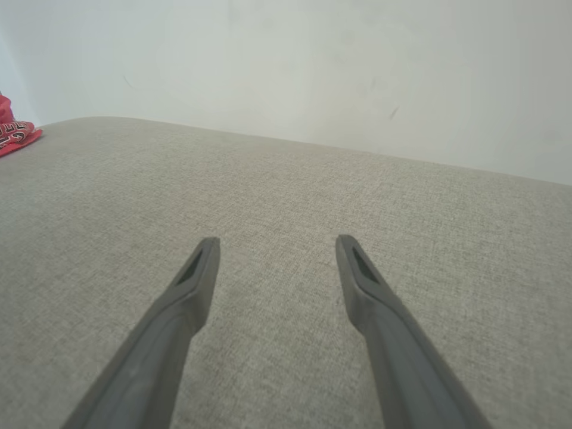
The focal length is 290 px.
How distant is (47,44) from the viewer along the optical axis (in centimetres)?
68.3

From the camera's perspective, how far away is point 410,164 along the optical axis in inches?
8.93

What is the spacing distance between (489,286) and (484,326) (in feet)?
0.072

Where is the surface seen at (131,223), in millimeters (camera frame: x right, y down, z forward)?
(-87, 5, 163)

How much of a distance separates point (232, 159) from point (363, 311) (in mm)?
183

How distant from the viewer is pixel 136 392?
5.5 centimetres

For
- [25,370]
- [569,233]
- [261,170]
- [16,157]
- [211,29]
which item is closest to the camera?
[25,370]

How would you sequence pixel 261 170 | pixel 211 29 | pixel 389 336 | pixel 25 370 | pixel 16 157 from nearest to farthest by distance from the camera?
1. pixel 389 336
2. pixel 25 370
3. pixel 261 170
4. pixel 16 157
5. pixel 211 29

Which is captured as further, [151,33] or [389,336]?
[151,33]

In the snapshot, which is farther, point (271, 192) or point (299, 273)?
point (271, 192)

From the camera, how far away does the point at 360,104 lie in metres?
0.401

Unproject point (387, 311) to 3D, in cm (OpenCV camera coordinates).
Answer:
(2.6, 2.5, 7.4)

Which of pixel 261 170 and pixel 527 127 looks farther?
pixel 527 127

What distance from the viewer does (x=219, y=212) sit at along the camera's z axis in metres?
0.169

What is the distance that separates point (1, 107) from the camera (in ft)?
0.993

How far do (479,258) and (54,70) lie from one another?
98.5cm

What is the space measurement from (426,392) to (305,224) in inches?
4.16

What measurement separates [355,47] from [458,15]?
4.58 inches

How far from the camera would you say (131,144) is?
0.917 feet

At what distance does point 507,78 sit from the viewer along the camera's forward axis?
30.6 cm

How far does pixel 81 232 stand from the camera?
15.9 cm

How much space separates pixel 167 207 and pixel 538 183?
0.826 ft

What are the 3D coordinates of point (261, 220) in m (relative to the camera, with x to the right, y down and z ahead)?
(-0.014, 0.003, 0.161)
